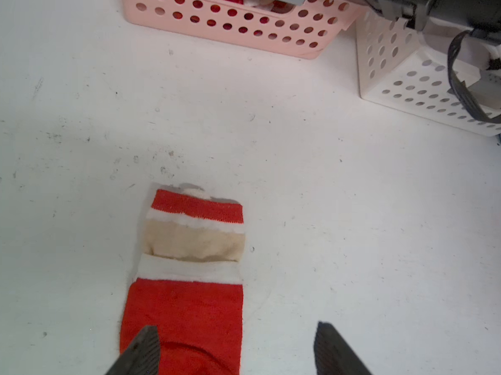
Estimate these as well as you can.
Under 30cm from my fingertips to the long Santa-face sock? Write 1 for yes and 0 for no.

1

